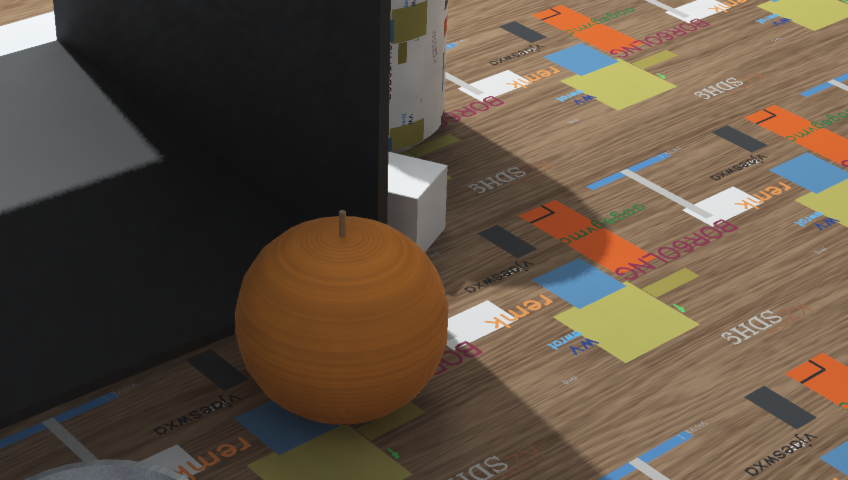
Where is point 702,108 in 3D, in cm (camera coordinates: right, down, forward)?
(14.2, -6.7, 90.9)

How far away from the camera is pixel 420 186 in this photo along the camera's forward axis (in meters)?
0.768

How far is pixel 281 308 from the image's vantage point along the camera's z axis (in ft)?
2.092

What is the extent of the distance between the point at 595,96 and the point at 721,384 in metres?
0.251

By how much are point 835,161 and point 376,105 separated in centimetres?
26.1

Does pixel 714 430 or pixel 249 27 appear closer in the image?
pixel 714 430

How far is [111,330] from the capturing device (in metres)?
0.716

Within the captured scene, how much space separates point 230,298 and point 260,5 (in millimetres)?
130

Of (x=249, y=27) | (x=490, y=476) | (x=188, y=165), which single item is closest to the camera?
(x=490, y=476)

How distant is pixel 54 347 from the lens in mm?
705

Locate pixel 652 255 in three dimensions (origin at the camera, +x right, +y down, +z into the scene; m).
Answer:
(0.101, 0.007, 0.786)

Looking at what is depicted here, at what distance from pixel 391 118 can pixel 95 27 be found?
0.171 meters

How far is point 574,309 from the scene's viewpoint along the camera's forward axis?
29.46 inches

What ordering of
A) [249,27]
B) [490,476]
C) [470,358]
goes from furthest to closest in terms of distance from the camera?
[249,27]
[470,358]
[490,476]

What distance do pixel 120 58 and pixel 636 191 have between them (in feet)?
0.876

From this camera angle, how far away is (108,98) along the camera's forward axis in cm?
88.9

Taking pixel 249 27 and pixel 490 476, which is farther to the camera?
pixel 249 27

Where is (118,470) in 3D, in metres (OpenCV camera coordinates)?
(-0.106, 0.080, 0.619)

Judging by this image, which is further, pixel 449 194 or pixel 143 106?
pixel 143 106

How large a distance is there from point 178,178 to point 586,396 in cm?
23.5

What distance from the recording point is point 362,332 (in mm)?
633

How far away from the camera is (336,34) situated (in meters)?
0.729

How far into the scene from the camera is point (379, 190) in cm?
74.2
